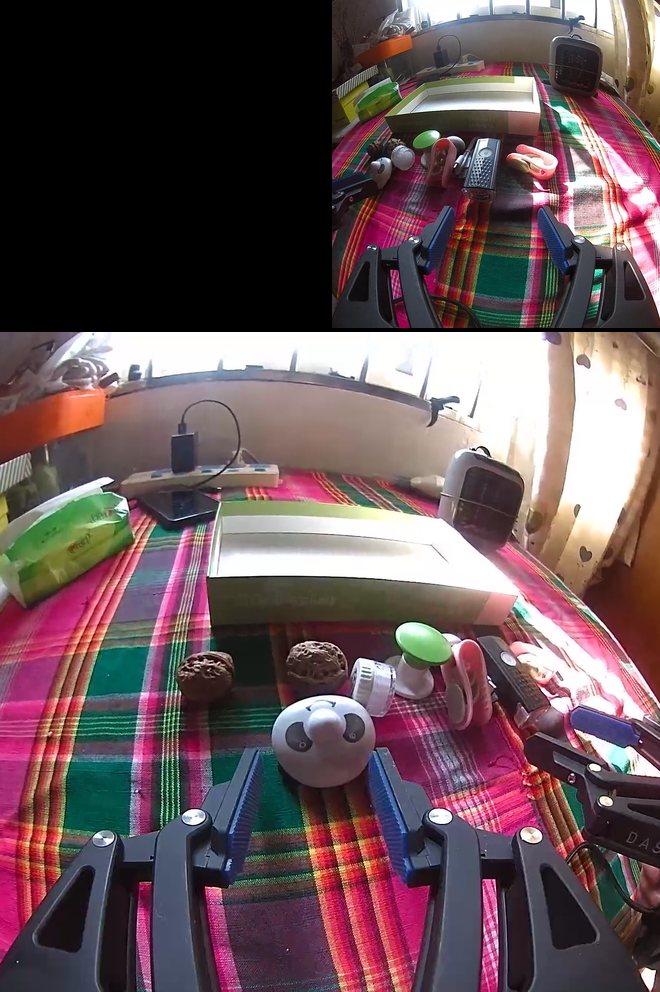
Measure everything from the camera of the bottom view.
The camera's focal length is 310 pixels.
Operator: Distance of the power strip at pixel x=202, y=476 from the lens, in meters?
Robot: Around 0.381 meters
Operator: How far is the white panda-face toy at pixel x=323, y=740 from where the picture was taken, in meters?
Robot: Around 0.122 meters
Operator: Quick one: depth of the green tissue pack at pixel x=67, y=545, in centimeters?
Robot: Around 18.5 centimeters
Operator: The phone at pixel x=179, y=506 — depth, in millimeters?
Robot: Around 304 millimeters
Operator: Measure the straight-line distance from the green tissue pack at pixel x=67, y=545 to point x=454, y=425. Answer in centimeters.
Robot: Around 75.0 centimeters
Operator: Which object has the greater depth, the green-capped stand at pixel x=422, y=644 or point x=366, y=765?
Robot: The green-capped stand at pixel x=422, y=644
